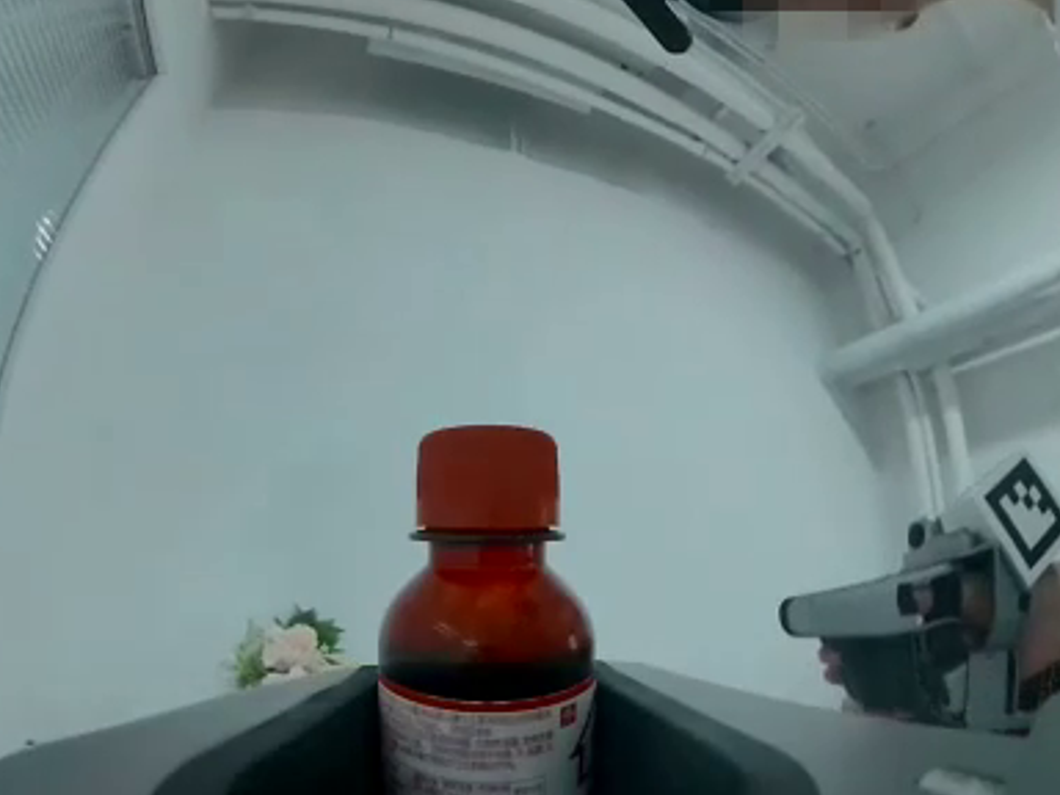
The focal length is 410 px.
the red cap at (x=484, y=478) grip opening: 3.4 centimeters.
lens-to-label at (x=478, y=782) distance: 7.9 centimeters.
